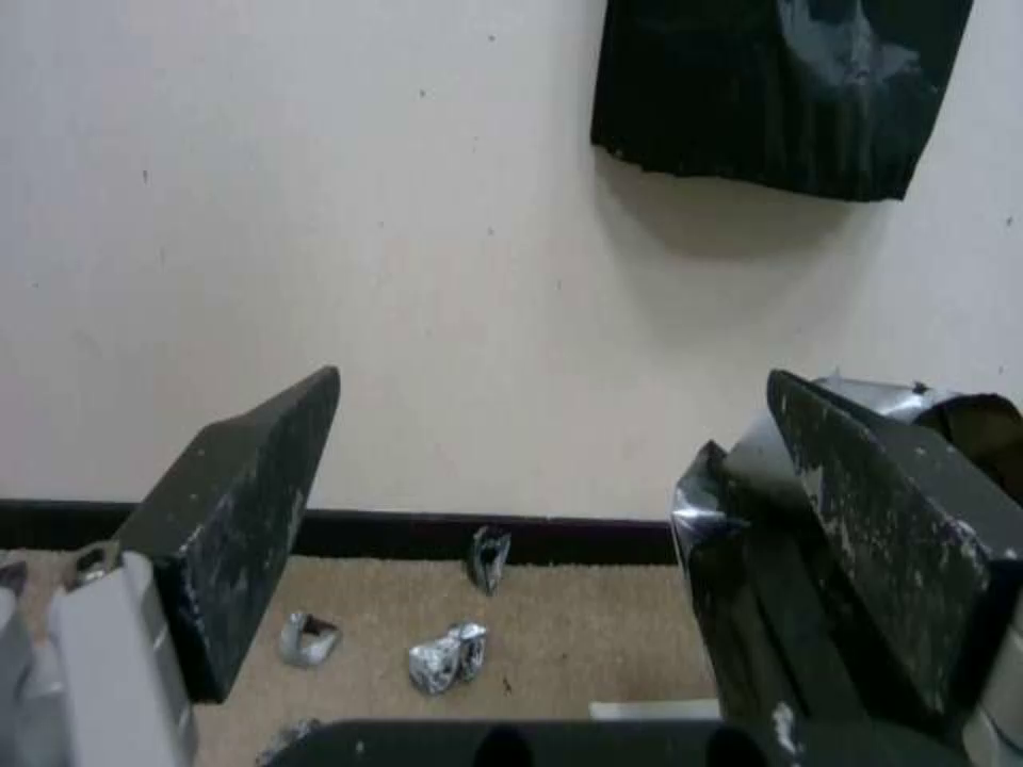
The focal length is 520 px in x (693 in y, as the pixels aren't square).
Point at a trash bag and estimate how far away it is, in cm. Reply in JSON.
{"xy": [811, 97], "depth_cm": 43.5}
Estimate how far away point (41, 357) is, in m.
0.560
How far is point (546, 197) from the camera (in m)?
0.523
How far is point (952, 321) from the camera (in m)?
0.586
